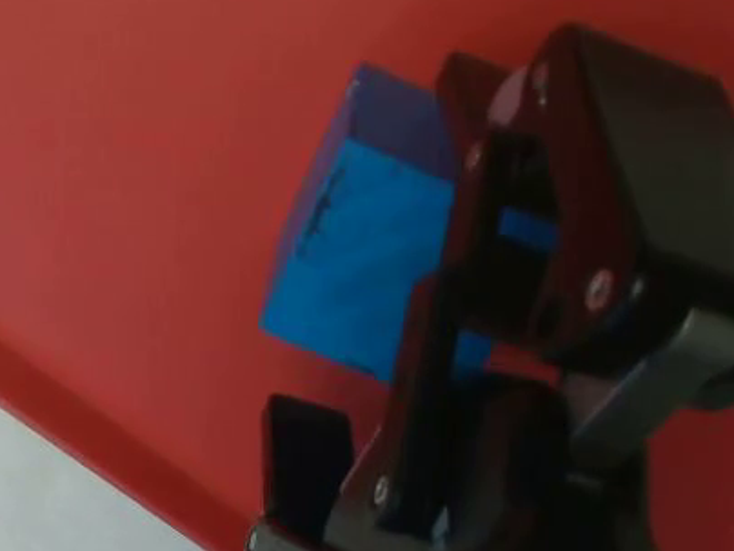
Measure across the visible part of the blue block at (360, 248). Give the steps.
Actual size ≈ 6.4 cm
Edge pixels: (316, 352), (426, 93)
Size in pixels = √((426 − 316)² + (352 − 93)²) = 281 px
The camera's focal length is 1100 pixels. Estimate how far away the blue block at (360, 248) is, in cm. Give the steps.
Depth = focal length × actual size ÷ size in pixels = 1100 × 6.4 ÷ 281 = 25.1 cm
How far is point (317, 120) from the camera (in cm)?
26.8
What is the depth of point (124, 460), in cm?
32.9
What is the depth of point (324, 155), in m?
0.245
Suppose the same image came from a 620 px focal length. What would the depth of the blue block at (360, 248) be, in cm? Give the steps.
Depth = focal length × actual size ÷ size in pixels = 620 × 6.4 ÷ 281 = 14.1 cm
